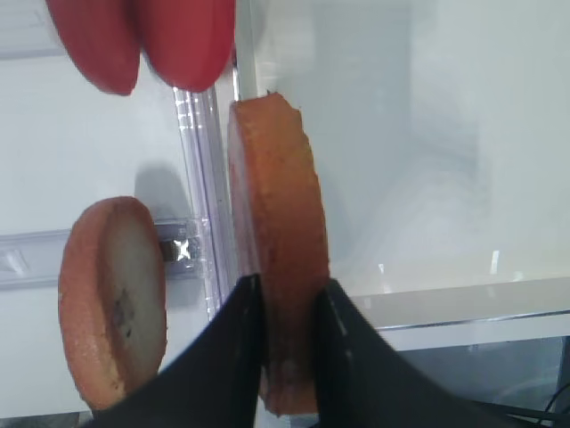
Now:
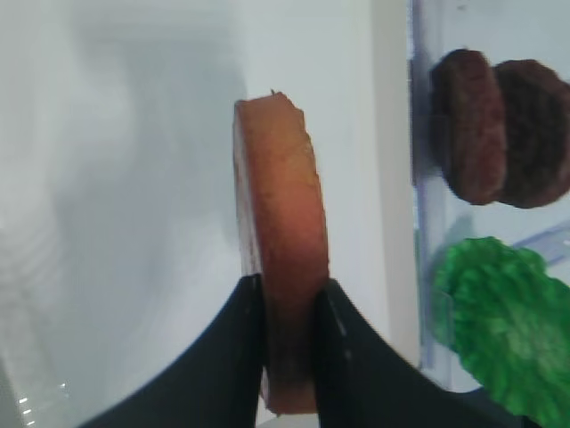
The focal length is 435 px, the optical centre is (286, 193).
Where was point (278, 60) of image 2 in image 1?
out of view
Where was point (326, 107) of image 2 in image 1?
out of view
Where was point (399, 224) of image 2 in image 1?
out of view
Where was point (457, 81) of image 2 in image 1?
out of view
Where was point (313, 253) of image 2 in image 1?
moved
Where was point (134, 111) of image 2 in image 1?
out of view
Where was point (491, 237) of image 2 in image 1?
out of view
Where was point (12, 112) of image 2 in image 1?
out of view
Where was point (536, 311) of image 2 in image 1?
out of view
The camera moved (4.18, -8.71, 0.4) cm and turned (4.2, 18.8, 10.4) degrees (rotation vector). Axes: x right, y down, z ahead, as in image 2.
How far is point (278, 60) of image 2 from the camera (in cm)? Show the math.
Same point in image 1: out of view, so can't triangulate
Estimated depth: about 24.5 cm
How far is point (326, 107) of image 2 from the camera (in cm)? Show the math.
Same point in image 1: out of view, so can't triangulate
Estimated depth: about 26.3 cm
